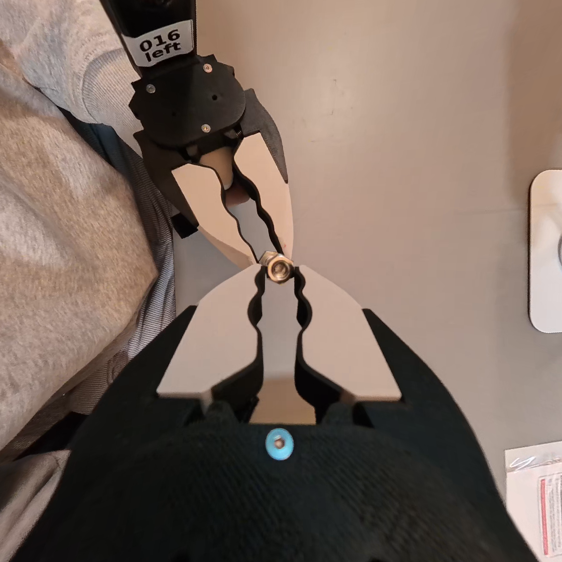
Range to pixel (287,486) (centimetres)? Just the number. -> 4.5
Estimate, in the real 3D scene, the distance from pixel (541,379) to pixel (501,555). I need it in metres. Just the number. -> 0.465
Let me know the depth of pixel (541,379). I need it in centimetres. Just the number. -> 34.0
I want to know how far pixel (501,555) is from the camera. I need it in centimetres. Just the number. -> 3.8
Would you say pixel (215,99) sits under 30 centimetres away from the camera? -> Yes
